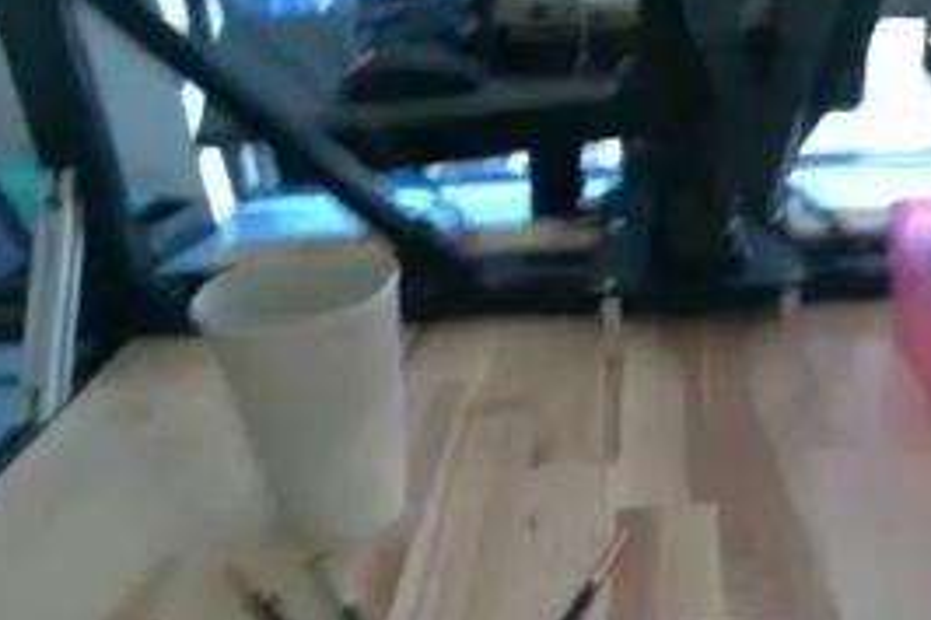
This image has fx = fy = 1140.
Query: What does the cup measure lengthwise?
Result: around 122 millimeters
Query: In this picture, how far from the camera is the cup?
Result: around 431 millimeters
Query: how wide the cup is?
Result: around 65 millimeters
